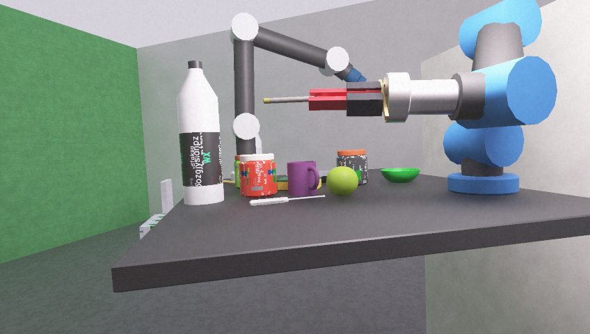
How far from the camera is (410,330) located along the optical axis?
1671 millimetres

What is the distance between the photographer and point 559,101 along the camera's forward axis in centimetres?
80.3

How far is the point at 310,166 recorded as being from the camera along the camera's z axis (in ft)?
2.362

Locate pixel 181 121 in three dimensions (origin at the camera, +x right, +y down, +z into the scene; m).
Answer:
(-0.243, -0.097, 0.680)

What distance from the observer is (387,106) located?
51.9 centimetres

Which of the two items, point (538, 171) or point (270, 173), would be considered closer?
point (270, 173)

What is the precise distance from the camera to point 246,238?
1.360 feet

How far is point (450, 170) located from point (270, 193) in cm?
82.0

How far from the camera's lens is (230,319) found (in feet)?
6.119

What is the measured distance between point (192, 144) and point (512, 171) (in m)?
0.915

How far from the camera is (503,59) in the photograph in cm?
52.7

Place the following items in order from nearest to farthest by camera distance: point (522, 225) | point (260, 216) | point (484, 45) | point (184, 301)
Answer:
point (522, 225), point (260, 216), point (484, 45), point (184, 301)

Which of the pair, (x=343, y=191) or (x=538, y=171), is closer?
(x=343, y=191)

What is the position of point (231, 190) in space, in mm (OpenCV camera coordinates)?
(-178, 65, 891)

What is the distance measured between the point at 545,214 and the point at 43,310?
2717 mm

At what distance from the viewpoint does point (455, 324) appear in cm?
125.5

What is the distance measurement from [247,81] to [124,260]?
0.817 m
